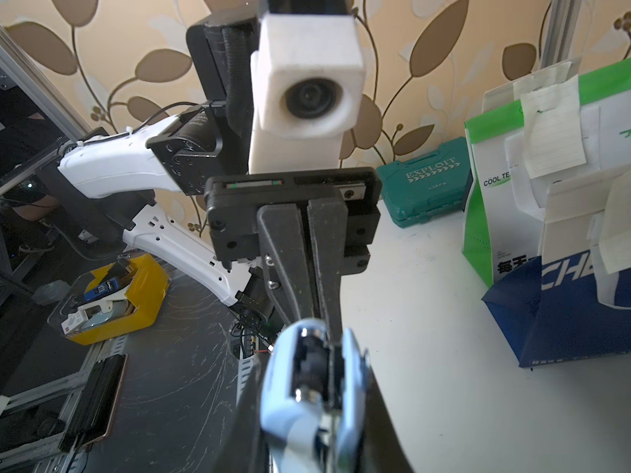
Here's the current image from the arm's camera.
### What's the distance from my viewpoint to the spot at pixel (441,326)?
45.8 cm

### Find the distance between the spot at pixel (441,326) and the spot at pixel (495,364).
8.2 cm

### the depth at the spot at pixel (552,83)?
35.3 cm

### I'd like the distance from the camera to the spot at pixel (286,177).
15.2 cm

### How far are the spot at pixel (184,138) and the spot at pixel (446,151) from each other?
63.5 cm

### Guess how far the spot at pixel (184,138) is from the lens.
22.0 cm

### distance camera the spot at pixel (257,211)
14.3 cm

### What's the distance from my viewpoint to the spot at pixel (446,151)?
66.8 cm

